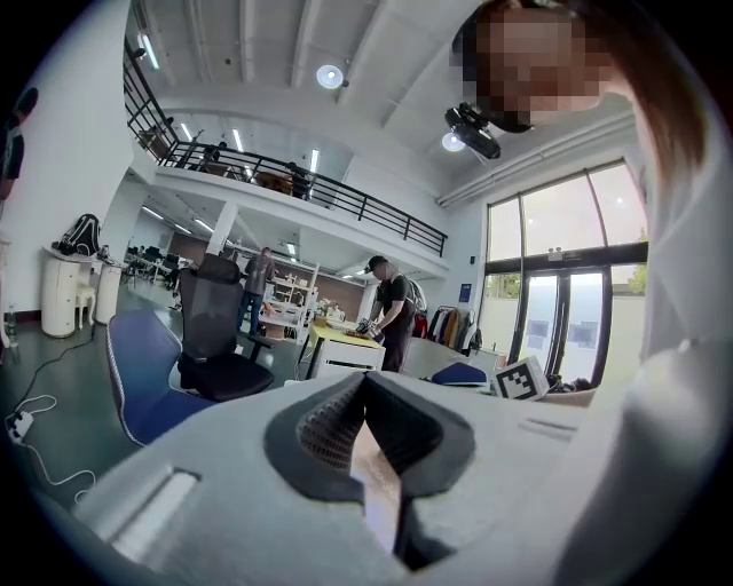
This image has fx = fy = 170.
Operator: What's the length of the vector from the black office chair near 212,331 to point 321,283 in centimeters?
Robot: about 629 centimeters
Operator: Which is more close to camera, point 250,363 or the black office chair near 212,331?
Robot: the black office chair near 212,331
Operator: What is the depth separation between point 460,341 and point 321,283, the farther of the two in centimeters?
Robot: about 410 centimeters
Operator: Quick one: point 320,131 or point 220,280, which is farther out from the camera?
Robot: point 320,131
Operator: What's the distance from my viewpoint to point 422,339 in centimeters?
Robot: about 354 centimeters
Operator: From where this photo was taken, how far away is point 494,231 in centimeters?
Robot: about 365 centimeters
